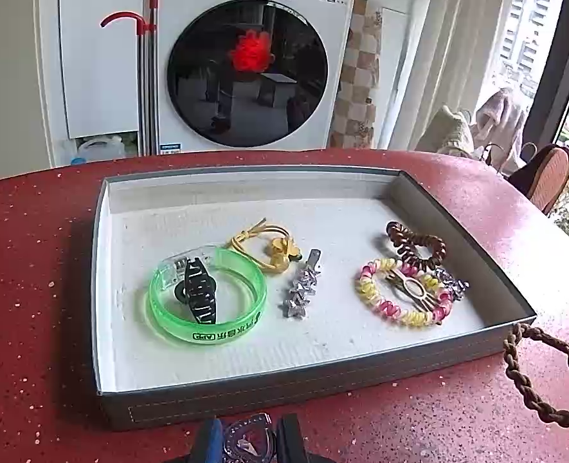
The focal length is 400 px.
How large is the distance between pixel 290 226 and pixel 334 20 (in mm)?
1065

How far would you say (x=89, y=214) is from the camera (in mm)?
326

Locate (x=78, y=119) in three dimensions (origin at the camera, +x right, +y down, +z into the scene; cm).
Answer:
(-61.6, -38.0, 108.7)

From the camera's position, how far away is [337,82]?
1.282 m

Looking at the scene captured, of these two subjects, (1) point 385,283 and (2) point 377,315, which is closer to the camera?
(2) point 377,315

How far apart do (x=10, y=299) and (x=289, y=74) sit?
3.722 feet

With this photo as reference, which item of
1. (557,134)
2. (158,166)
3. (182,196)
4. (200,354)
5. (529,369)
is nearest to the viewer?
(200,354)

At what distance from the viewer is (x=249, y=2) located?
102.8cm

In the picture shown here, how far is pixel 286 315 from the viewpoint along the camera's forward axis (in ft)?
0.826

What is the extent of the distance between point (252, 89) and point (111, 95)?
0.428 meters

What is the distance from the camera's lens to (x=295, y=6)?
1.075 m

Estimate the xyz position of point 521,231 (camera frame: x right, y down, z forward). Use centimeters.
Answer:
(29.7, -1.6, 43.8)

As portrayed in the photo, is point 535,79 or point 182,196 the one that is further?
point 535,79

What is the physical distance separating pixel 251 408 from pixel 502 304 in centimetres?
21.4

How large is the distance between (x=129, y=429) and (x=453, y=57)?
127.5 cm

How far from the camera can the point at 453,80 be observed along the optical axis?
3.620 ft

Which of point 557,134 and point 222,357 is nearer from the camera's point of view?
point 222,357

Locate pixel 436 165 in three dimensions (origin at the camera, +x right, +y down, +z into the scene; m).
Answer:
(0.217, -0.103, 0.542)

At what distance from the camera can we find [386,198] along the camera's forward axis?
414 millimetres

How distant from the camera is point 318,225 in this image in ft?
1.136

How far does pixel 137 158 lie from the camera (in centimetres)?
42.6

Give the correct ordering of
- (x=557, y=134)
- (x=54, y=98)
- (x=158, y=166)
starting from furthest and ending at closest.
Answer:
1. (x=557, y=134)
2. (x=54, y=98)
3. (x=158, y=166)

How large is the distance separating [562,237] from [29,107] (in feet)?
3.384
